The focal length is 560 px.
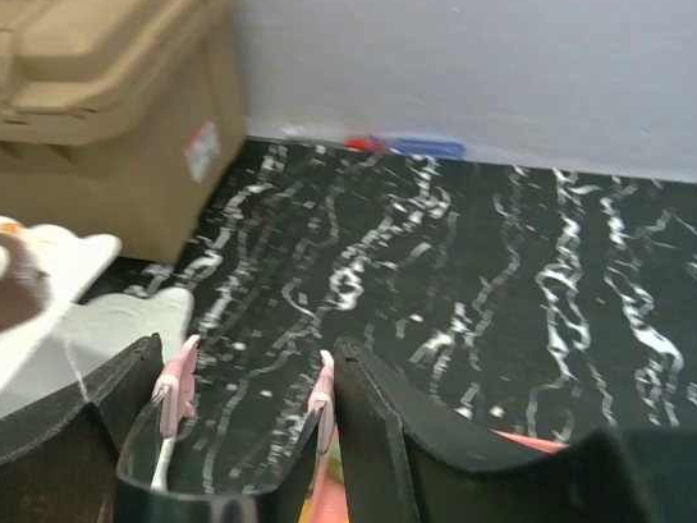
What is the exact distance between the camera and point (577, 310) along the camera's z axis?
42.3 cm

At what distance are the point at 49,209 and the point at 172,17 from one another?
0.19 meters

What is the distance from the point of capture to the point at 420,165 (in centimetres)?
55.2

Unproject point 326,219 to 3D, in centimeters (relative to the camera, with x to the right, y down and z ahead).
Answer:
(-2.1, -3.8, 51.1)

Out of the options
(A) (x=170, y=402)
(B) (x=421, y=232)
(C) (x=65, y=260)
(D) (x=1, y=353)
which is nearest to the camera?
(A) (x=170, y=402)

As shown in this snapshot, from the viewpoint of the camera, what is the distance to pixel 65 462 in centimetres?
7.2

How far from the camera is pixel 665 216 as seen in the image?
0.48m

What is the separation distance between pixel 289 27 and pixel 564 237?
0.31 metres

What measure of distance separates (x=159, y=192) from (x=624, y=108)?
39.1 centimetres

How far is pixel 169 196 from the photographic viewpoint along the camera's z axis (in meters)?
0.45

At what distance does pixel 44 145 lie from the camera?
0.38 m

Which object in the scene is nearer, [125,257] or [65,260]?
[65,260]

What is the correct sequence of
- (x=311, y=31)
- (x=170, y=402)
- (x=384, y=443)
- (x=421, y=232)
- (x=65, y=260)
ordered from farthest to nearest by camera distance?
(x=311, y=31)
(x=421, y=232)
(x=65, y=260)
(x=170, y=402)
(x=384, y=443)

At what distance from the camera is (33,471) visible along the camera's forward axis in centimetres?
6.2

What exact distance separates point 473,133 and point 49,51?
0.38 metres

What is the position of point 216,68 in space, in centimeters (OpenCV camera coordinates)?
(-12.0, -17.5, 49.6)

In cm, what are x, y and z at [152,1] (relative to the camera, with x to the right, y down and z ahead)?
(-13.9, -18.4, 38.4)

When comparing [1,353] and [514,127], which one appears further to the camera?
[514,127]

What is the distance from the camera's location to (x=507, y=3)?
47.1cm

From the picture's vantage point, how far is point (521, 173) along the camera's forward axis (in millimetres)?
532

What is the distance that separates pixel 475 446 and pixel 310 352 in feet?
1.13

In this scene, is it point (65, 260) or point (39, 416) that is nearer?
point (39, 416)

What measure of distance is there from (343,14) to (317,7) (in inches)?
0.98
